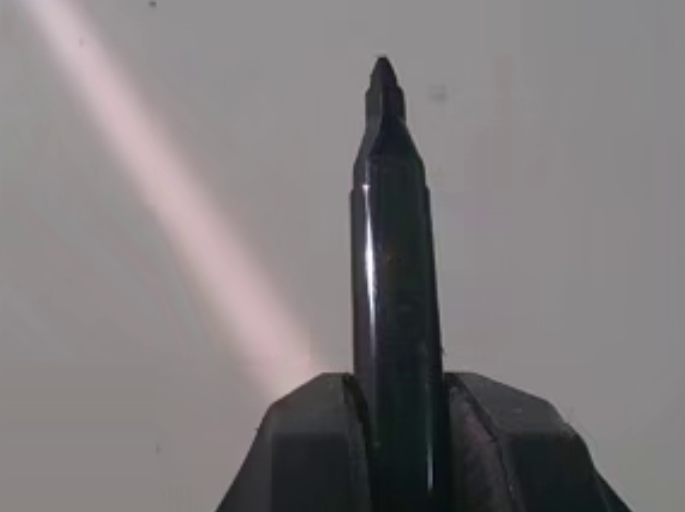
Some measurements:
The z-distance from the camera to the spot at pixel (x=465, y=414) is eight centimetres.
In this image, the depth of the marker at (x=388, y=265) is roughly ten centimetres.
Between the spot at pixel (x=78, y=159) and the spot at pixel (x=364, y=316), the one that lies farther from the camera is the spot at pixel (x=78, y=159).
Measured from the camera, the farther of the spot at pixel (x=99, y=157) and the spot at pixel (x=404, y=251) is the spot at pixel (x=99, y=157).
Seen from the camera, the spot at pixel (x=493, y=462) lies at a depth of seven centimetres.
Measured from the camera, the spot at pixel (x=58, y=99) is twenty-five centimetres away.
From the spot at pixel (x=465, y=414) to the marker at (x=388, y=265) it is two centimetres.
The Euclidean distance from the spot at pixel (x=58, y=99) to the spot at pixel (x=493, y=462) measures twenty centimetres.
